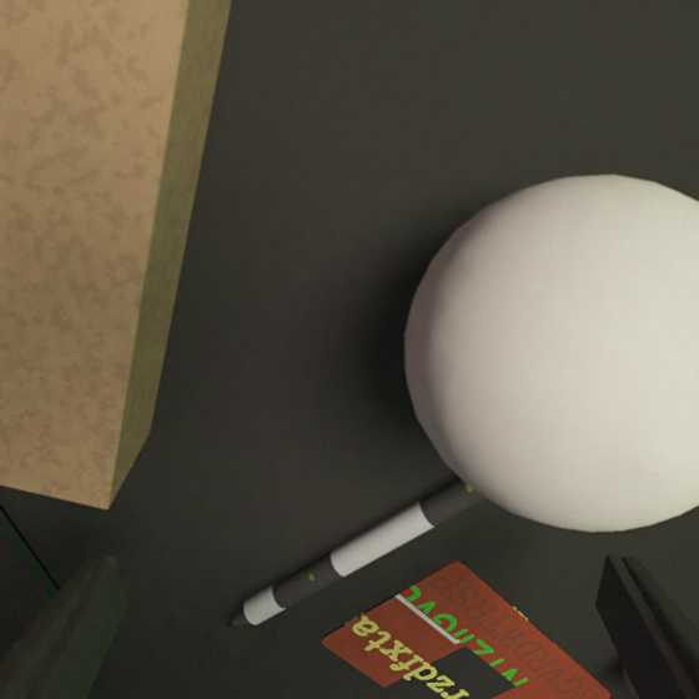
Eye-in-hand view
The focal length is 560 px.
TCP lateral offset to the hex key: Left 9.1 cm.
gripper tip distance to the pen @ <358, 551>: 3.2 cm.
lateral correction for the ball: Right.
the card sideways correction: Right 3.1 cm.
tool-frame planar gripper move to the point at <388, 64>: Right 0.5 cm and up 9.6 cm.
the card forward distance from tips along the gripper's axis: 3.5 cm.
